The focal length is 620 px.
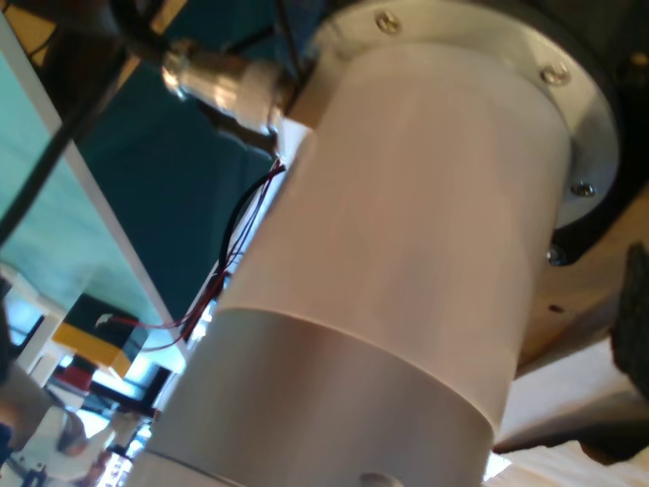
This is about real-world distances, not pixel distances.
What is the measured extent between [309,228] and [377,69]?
0.065 metres

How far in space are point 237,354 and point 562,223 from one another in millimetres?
155

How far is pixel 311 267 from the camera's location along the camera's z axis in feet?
0.523

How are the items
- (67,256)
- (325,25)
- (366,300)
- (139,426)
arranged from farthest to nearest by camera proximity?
(139,426)
(67,256)
(325,25)
(366,300)

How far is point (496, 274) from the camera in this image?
0.555 ft

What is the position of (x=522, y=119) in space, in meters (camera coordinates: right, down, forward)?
(0.061, -0.039, 0.190)

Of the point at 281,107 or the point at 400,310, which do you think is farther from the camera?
the point at 281,107

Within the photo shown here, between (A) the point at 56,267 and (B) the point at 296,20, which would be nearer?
(B) the point at 296,20

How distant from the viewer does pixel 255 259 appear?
0.568 feet

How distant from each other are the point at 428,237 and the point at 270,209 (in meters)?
0.052

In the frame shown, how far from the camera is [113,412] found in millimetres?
1961

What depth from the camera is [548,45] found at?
18.0cm

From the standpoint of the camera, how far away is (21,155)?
1.344 ft

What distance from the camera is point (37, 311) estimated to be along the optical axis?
29.42 inches

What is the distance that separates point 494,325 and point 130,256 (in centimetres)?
42.1

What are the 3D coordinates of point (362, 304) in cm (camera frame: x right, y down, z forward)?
(1.0, 1.4, 15.1)

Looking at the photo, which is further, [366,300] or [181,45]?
[181,45]

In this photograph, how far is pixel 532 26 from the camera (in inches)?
7.05

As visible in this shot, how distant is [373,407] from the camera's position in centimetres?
14.1

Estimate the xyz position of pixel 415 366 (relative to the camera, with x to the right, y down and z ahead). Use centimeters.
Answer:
(2.2, 2.8, 14.7)

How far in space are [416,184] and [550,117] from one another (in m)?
0.057

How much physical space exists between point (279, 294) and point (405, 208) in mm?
41

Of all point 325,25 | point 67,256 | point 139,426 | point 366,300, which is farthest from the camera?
point 139,426
